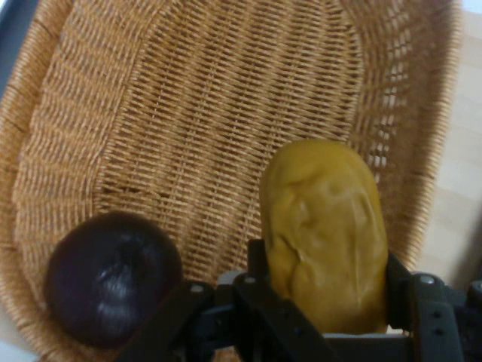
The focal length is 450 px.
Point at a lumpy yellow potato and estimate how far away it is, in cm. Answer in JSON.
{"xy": [324, 234], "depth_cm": 14.9}
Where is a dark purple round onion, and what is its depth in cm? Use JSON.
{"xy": [114, 280], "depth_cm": 25.4}
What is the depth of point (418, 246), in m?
0.246
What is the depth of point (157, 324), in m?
0.114
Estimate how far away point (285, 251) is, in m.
0.150
